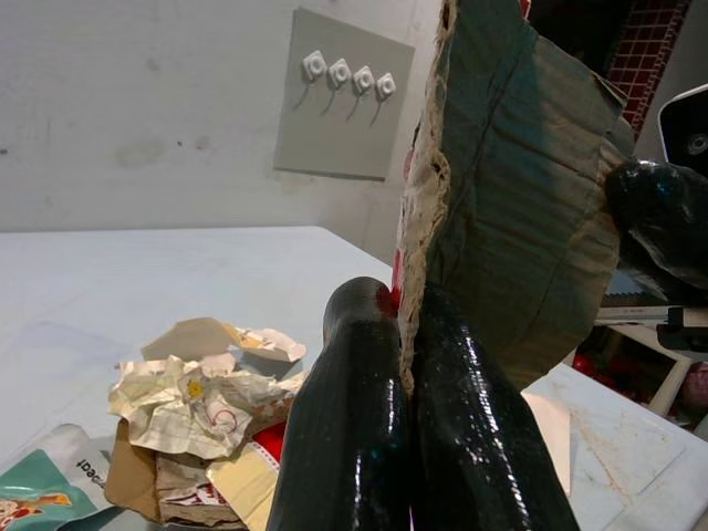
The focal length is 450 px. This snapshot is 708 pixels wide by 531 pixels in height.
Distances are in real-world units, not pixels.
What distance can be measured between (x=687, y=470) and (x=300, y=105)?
2.684ft

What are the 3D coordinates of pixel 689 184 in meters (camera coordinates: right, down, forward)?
(0.093, -0.024, 0.125)

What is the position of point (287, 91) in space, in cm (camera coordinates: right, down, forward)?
(-14.0, -34.5, 86.9)

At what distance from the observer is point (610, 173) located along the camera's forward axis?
135 millimetres

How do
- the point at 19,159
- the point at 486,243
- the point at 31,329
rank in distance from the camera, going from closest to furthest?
the point at 486,243 < the point at 31,329 < the point at 19,159

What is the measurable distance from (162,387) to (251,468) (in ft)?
0.27

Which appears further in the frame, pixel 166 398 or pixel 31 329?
pixel 31 329

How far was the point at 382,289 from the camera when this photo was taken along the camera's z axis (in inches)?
4.14

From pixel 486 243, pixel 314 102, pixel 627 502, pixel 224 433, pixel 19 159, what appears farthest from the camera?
pixel 314 102

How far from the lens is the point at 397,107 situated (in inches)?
40.03

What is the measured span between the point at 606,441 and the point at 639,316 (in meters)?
0.33

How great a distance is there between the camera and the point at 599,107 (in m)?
0.13

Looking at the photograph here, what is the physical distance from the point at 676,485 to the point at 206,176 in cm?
81.5

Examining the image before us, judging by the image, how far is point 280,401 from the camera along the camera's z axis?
308mm

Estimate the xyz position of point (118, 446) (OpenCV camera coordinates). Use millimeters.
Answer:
(-150, 111, 277)

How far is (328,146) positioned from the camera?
3.116ft

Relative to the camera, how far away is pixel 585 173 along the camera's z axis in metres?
0.13

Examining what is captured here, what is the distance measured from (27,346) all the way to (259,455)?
0.27 meters

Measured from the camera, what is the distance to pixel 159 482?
26.7 centimetres

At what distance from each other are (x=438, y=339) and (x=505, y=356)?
74 mm

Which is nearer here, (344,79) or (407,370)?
(407,370)

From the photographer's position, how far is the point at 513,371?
13.6 cm

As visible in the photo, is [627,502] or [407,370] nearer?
[407,370]
